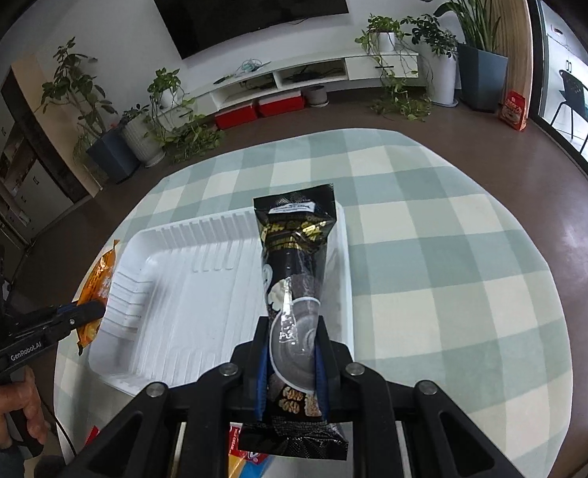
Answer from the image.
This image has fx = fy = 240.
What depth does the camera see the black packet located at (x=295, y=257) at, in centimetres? About 11.0 cm from the camera.
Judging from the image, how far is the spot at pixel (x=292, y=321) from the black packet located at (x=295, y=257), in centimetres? I'd say 3.0 cm.
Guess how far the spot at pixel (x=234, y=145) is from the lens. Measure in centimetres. I'd say 159.7 cm.
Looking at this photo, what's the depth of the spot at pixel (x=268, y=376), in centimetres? Maybe 8.0 cm.
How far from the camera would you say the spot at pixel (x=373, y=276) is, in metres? I'd estimate 0.199 m.
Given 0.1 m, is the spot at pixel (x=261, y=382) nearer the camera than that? yes
